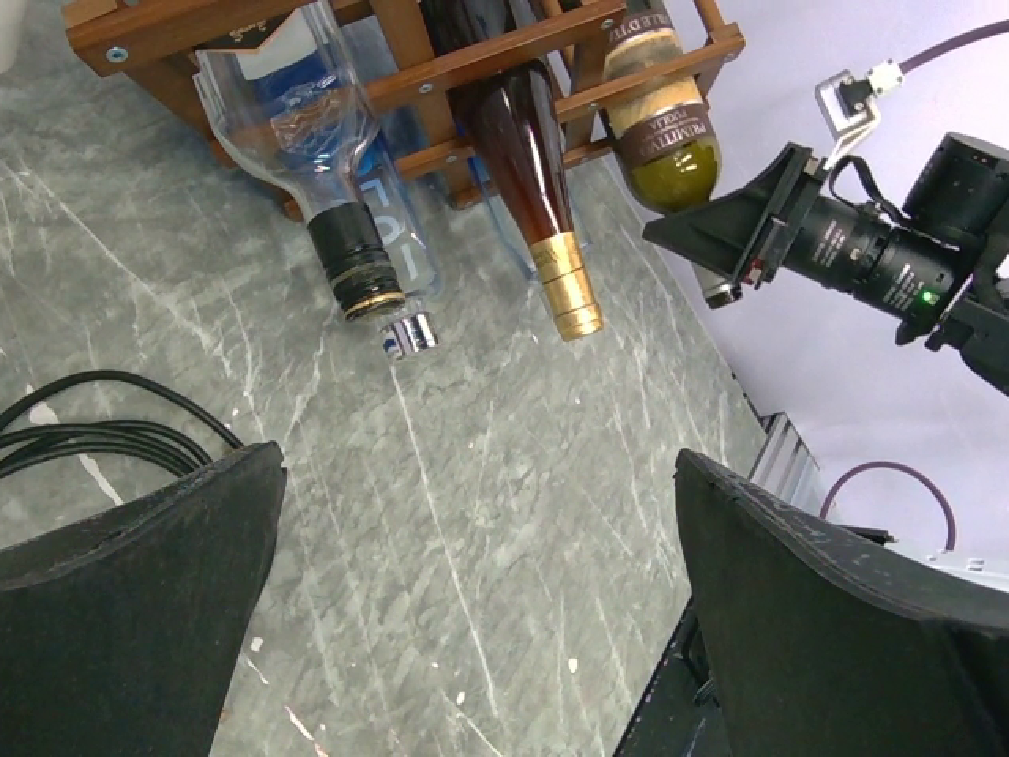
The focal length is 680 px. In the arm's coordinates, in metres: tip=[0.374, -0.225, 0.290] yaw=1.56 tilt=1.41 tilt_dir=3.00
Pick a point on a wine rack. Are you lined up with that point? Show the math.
Wine rack: at (136, 38)
Going straight down, the gripper lands at: (148, 608)
Error right in the image: about -0.088 m
Error up in the image: about 0.171 m
Image right, in the arm's axes = (cos(yaw), sin(yaw)) = (cos(1.56), sin(1.56)) = (0.011, 1.000)
Image up, in the arm's axes = (-sin(yaw), cos(yaw)) = (-1.000, 0.011)
Move = error right * image right + error up * image up = -0.088 * (0.011, 1.000) + 0.171 * (-1.000, 0.011) = (-0.172, -0.086) m
Goal = tip + move = (0.374, -0.225) + (-0.172, -0.086) = (0.202, -0.311) m
Distance to move = sqrt((-0.172)^2 + (-0.086)^2) = 0.192 m
Lined up (within 0.02 m)? 0.192 >= 0.02, so no
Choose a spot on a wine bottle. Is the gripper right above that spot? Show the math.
Wine bottle: at (503, 106)
Going straight down, the gripper lands at: (148, 608)
Error right in the image: about 0.093 m
Error up in the image: about 0.280 m
Image right, in the arm's axes = (cos(yaw), sin(yaw)) = (cos(1.56), sin(1.56)) = (0.011, 1.000)
Image up, in the arm's axes = (-sin(yaw), cos(yaw)) = (-1.000, 0.011)
Move = error right * image right + error up * image up = 0.093 * (0.011, 1.000) + 0.280 * (-1.000, 0.011) = (-0.279, 0.096) m
Goal = tip + move = (0.374, -0.225) + (-0.279, 0.096) = (0.095, -0.129) m
Distance to move = sqrt((-0.279)^2 + 0.096^2) = 0.295 m
Lined up (within 0.02 m)? 0.295 >= 0.02, so no
